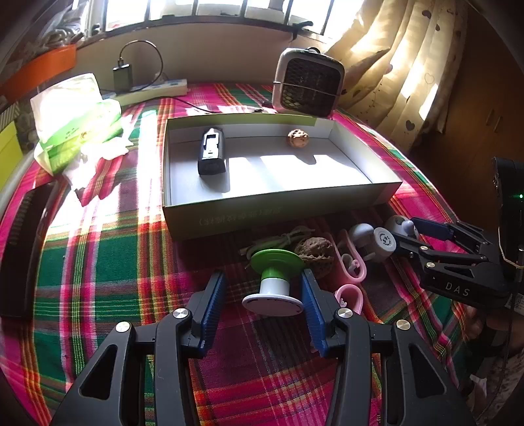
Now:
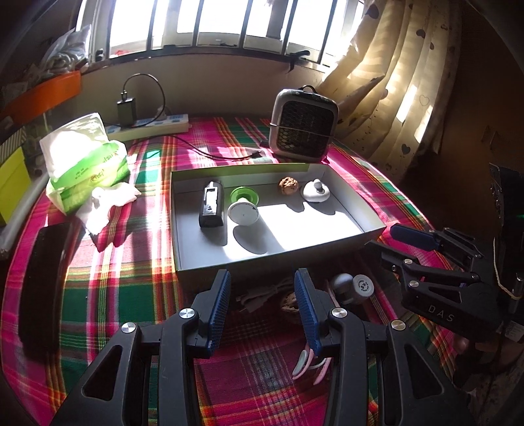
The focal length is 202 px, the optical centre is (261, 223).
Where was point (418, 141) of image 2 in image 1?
[423, 118]
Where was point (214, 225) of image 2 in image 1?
[214, 172]
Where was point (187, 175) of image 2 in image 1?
[184, 123]
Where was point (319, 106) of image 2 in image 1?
[325, 65]
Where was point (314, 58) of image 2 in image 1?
[317, 30]
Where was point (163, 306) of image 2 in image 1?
[148, 260]
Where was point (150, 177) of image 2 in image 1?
[144, 132]
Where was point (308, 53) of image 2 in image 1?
[311, 24]
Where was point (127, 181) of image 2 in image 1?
[119, 137]
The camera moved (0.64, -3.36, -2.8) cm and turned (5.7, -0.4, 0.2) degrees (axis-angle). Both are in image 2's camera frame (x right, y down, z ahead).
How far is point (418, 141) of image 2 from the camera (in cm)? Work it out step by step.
In image 1: (423, 118)
Lens distortion: too large to triangulate
Estimated depth ≈ 64.5 cm
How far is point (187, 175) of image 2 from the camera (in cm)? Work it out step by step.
In image 1: (184, 123)
Lens distortion: too large to triangulate
Estimated depth ≈ 23.9 cm
